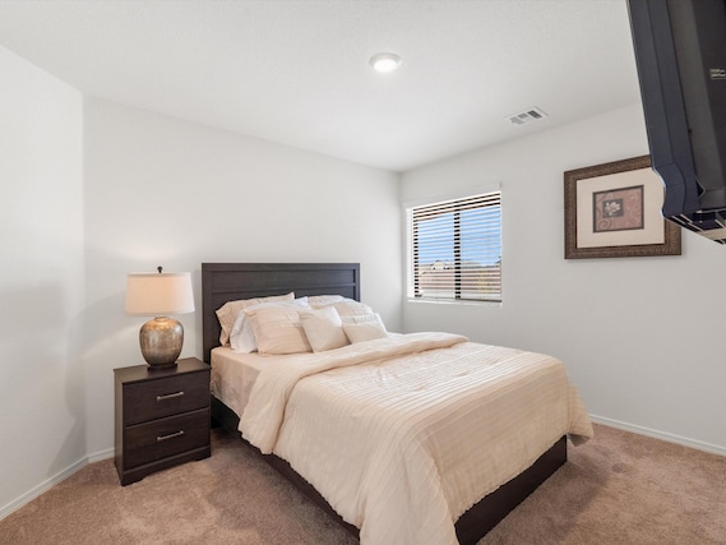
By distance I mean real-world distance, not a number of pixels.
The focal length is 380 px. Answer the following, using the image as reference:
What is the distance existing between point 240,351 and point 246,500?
105 cm

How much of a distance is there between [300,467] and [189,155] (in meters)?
2.49

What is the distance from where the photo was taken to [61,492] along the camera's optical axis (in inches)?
85.0

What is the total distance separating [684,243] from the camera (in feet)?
8.77

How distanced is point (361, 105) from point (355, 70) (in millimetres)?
471

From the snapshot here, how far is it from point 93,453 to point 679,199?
333 centimetres

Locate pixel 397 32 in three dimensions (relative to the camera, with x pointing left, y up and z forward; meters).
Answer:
(-0.18, 1.24, 1.94)

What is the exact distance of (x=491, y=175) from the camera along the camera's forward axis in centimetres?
371

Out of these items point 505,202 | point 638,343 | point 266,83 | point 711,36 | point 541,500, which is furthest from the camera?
point 505,202

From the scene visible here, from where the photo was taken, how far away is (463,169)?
395cm

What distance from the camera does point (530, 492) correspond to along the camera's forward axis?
2072mm

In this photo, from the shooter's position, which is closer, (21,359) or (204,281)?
(21,359)

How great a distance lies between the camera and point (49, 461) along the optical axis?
223cm

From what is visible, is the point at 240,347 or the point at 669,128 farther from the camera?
the point at 240,347

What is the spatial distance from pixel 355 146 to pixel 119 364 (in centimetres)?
271

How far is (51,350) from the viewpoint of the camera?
90.7 inches

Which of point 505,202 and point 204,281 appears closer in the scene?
point 204,281

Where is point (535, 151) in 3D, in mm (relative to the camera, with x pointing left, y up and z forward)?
(-1551, 1093, 3404)

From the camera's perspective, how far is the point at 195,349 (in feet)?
9.95

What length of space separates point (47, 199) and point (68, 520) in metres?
1.80

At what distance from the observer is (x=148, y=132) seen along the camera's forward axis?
280cm

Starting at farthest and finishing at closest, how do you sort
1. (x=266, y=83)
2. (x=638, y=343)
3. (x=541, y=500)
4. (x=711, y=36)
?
1. (x=638, y=343)
2. (x=266, y=83)
3. (x=541, y=500)
4. (x=711, y=36)

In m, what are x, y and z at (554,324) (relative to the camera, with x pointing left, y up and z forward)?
(-1.68, -0.46, 3.32)
